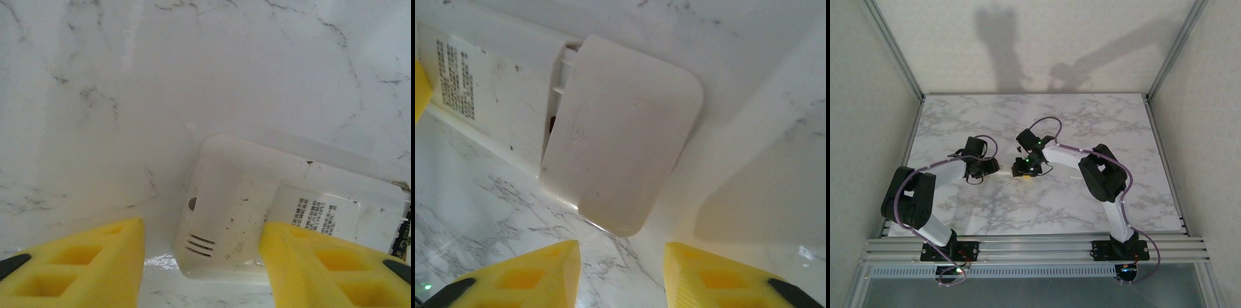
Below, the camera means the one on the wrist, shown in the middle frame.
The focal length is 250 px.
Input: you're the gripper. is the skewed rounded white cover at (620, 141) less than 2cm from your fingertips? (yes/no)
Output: No.
